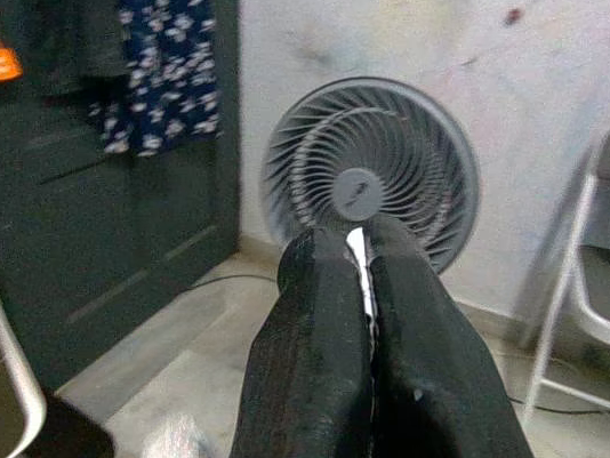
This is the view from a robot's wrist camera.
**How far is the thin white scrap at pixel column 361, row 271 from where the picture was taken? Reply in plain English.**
The depth is 7.9 centimetres.

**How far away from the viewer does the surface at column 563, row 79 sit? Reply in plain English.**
100.9 centimetres.

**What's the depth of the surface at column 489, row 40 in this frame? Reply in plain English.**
About 104.5 centimetres from the camera.

